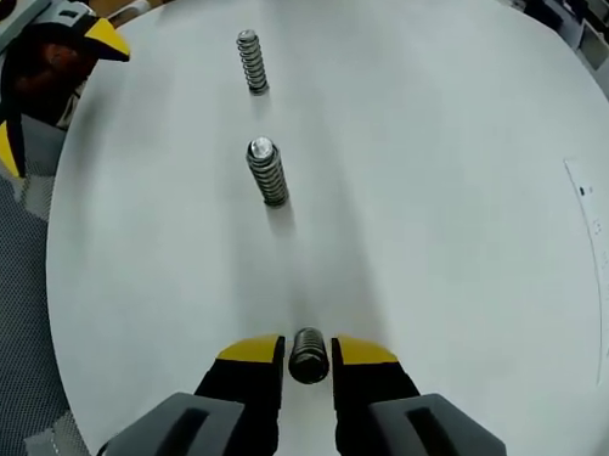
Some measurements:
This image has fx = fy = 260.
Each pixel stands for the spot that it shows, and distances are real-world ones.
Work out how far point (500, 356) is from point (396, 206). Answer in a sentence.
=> In the real scene, point (500, 356) and point (396, 206) are separated by 14.0 cm, point to point.
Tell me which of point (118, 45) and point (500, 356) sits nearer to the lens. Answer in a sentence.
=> From the camera's viewpoint, the closer of point (118, 45) and point (500, 356) is point (118, 45).
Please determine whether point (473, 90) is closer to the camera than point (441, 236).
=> Nope.
